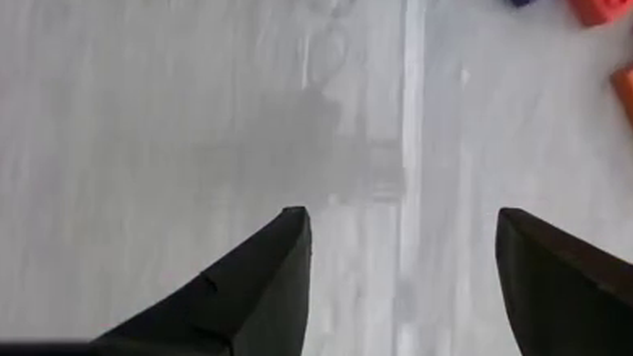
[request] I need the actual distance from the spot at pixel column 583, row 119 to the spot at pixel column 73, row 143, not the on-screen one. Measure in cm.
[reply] 23.6 cm
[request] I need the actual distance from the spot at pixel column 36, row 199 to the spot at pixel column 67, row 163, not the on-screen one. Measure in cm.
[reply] 2.0 cm
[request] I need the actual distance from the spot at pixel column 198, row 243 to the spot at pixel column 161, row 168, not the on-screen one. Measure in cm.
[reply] 3.7 cm
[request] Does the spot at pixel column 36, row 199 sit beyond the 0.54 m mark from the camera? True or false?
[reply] False
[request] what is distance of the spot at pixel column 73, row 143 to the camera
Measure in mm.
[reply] 237 mm
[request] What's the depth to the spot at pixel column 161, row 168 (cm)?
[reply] 24.0 cm
